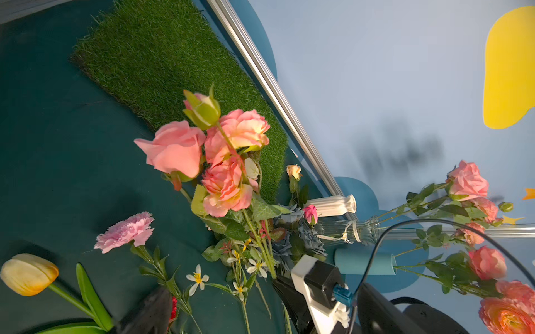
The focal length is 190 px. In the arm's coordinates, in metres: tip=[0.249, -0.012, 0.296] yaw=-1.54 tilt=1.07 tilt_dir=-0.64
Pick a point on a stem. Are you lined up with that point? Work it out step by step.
Stem: pixel (53, 287)
Spot straight below the gripper: (121, 256)
Error right in the image ≈ -0.063 m
Error up in the image ≈ -0.028 m
Image right, in the arm's axes = (cos(yaw), sin(yaw)) = (cos(-1.54), sin(-1.54)) = (0.031, -1.000)
Image up, in the arm's axes = (-sin(yaw), cos(yaw)) = (1.000, 0.031)
Move = error right × image right + error up × image up = -0.063 × (0.031, -1.000) + (-0.028) × (1.000, 0.031) = (-0.030, 0.062) m
Target = tip + move = (0.249, -0.012) + (-0.030, 0.062) = (0.219, 0.050) m
Distance to move = √((-0.030)² + 0.062²) = 0.069 m
Lined up (within 0.02 m)? 0.069 ≥ 0.02, so no
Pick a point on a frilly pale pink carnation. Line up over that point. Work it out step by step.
Frilly pale pink carnation: pixel (129, 230)
Spot straight below the gripper: (121, 256)
Error right in the image ≈ -0.007 m, ignoring height (the point only appears right of the landing spot because of the viewpoint)
Error up in the image ≈ 0.032 m
Image right, in the arm's axes = (cos(yaw), sin(yaw)) = (cos(-1.54), sin(-1.54)) = (0.031, -1.000)
Image up, in the arm's axes = (-sin(yaw), cos(yaw)) = (1.000, 0.031)
Move = error right × image right + error up × image up = -0.007 × (0.031, -1.000) + 0.032 × (1.000, 0.031) = (0.032, 0.008) m
Target = tip + move = (0.249, -0.012) + (0.032, 0.008) = (0.281, -0.004) m
Distance to move = √(0.032² + 0.008²) = 0.033 m
Already lined up (within 0.02 m)? 0.033 ≥ 0.02, so no
